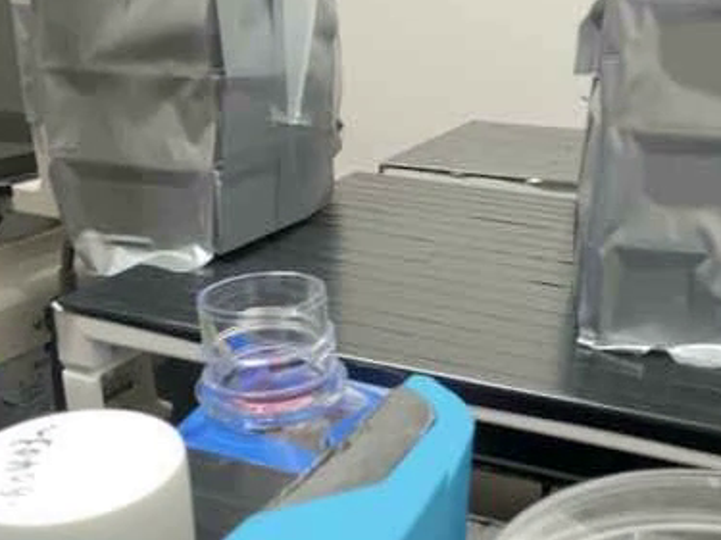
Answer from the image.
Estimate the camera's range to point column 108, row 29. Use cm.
Somewhere near 35.0 centimetres.
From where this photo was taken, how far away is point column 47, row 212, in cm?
41.6 centimetres from the camera.
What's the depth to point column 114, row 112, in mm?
The camera is 359 millimetres from point column 114, row 112.
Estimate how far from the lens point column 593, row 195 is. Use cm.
Roughly 26.5 centimetres.
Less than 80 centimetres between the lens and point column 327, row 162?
Yes.
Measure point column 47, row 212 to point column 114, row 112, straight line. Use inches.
Straight line: 3.3 inches.
